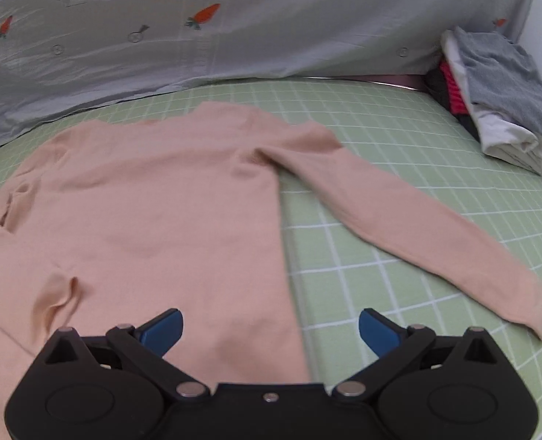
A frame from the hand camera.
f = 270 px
- How much distance separates the camera from point [136, 39]? Give it in millimetres. Return JSON.
- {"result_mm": 400}
- How much distance lies between point [136, 39] and point [213, 325], point to point? Give it in millimetres. Return JSON.
- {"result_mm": 532}
- So how far is point [215, 348] from point [57, 202]? Give it in millimetres. Return JSON.
- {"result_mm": 279}
- What's the camera's distance to point [215, 348]? Give it in millimetres. Return JSON.
- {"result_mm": 162}
- depth check: point [57, 202] beyond point [213, 325]? Return JSON.
- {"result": true}
- Depth of point [263, 177] from the viewer? Give it in millimetres. Return JSON.
- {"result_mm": 273}
- Using depth, how far is point [248, 98] from point [106, 361]? Give it in millimetres. Return JSON.
- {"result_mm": 450}
